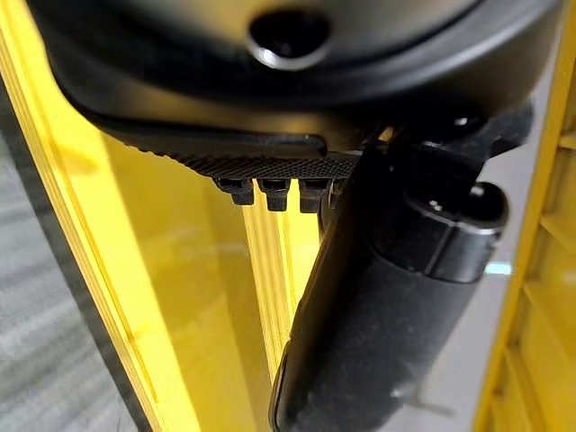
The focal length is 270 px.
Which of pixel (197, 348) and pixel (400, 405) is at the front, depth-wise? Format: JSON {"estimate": "pixel (400, 405)"}
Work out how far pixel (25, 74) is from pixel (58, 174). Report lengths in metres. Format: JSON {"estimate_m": 0.135}
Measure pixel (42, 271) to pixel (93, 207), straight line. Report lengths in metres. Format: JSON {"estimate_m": 0.227}
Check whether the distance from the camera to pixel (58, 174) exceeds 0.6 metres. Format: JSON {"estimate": false}
